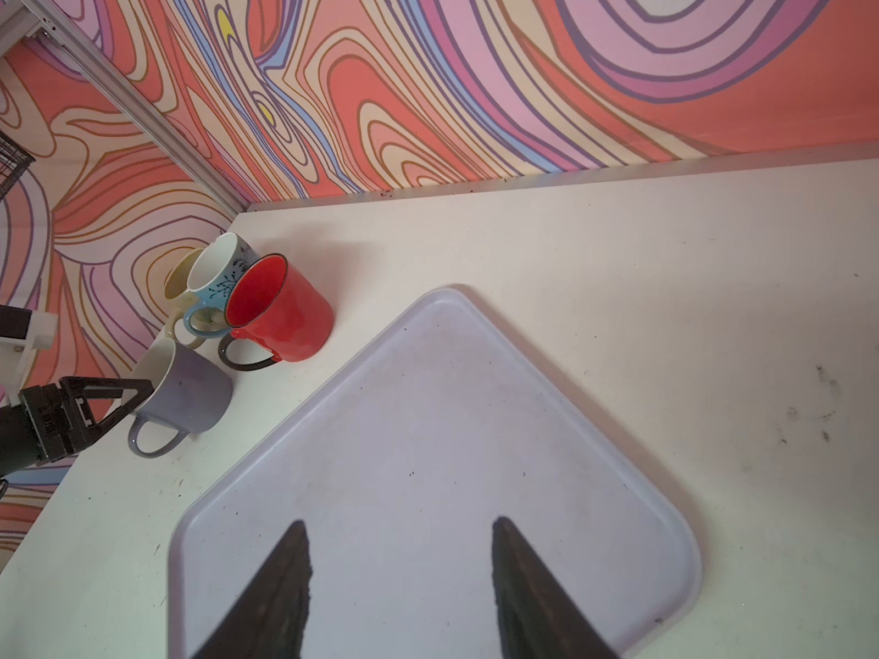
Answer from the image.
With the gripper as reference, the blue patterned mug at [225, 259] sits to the left.
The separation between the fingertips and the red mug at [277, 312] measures thirty centimetres.
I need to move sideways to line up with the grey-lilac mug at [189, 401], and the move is twenty-three centimetres to the left.
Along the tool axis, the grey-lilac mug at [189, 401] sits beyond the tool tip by twenty-nine centimetres.
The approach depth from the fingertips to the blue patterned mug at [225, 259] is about thirty-eight centimetres.
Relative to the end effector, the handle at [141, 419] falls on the left.
